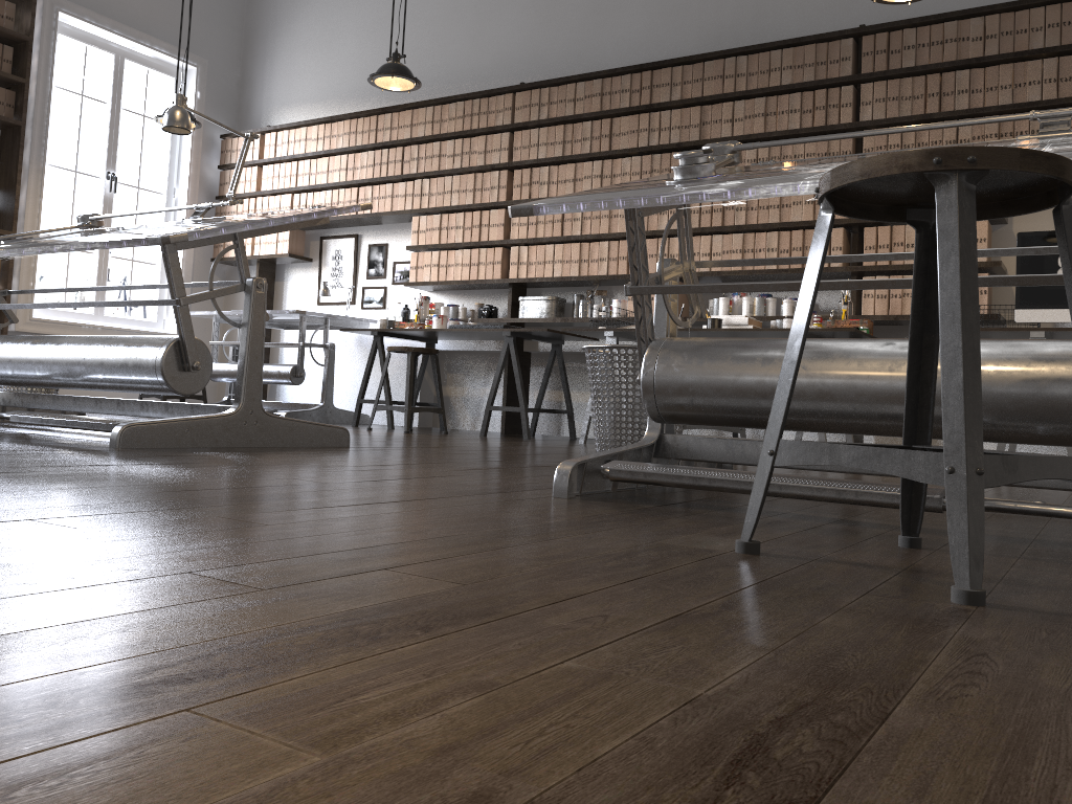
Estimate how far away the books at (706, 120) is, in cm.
579.2
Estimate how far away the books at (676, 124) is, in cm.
589.4
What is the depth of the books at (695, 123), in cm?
582.3
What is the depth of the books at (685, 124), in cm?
586.2
